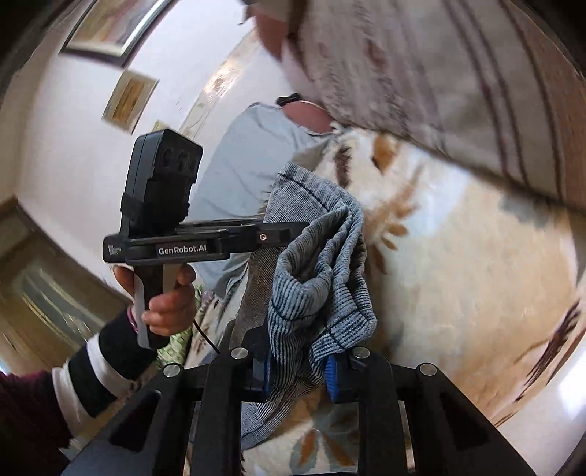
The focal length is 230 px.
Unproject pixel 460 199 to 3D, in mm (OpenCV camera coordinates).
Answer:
(119, -37, 130)

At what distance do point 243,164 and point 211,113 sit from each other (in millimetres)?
473

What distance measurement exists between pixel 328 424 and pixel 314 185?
182 millimetres

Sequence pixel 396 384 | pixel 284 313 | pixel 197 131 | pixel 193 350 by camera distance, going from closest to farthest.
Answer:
pixel 396 384, pixel 284 313, pixel 193 350, pixel 197 131

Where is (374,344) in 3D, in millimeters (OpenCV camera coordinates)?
(58, 69, 151)

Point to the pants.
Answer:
(322,278)

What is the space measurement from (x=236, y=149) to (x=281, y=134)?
172 mm

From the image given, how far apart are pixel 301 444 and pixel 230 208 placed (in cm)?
64.8

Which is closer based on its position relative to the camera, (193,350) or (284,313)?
(284,313)

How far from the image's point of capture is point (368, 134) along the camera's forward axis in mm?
372

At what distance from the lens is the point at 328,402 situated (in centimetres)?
15.5

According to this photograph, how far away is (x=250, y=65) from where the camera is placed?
75.4cm

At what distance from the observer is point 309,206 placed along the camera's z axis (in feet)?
0.422

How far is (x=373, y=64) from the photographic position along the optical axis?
0.642ft

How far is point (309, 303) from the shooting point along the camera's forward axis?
83 millimetres

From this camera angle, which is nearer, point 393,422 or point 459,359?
point 393,422

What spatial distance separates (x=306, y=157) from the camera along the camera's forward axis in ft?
1.897

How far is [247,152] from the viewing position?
64.6cm
